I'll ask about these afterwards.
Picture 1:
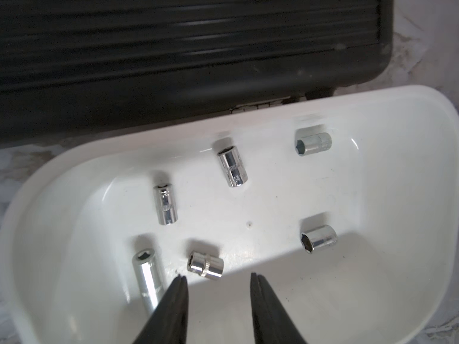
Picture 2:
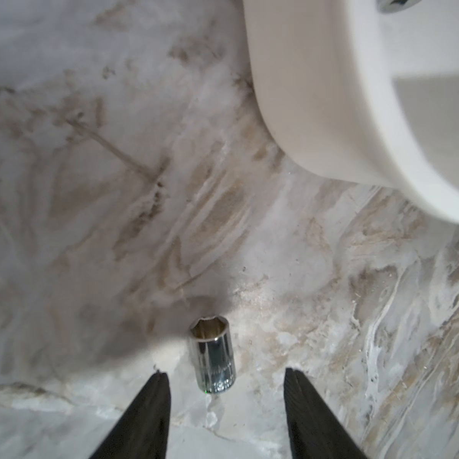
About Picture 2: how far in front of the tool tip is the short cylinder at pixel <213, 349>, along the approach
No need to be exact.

0.01 meters.

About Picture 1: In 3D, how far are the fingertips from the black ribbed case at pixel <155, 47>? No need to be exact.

Around 0.10 meters, I'd say.

